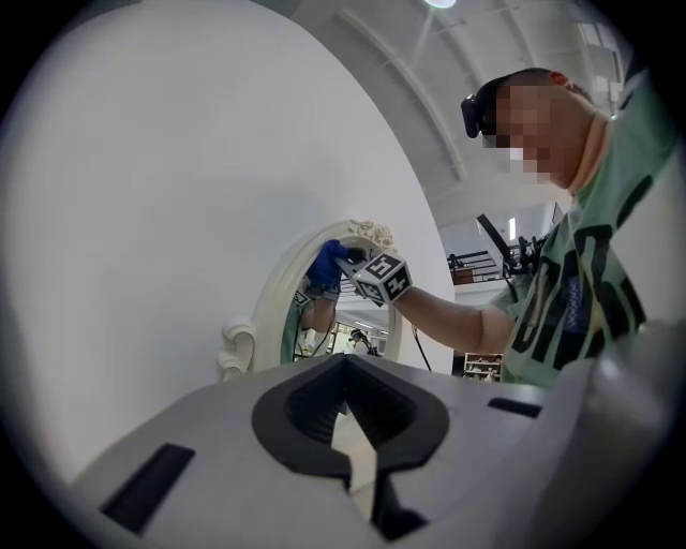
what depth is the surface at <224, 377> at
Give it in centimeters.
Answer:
The surface at <224, 377> sits about 20.4 centimeters away.
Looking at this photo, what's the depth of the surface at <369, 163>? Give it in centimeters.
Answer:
Its depth is about 67.8 centimeters.
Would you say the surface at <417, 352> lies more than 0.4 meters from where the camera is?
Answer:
Yes.
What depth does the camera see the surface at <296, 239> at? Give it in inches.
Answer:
Depth: 14.0 inches.
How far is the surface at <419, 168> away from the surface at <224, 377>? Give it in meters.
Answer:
Just about 5.487 meters.
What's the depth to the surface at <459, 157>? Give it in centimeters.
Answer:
About 327.3 centimeters.
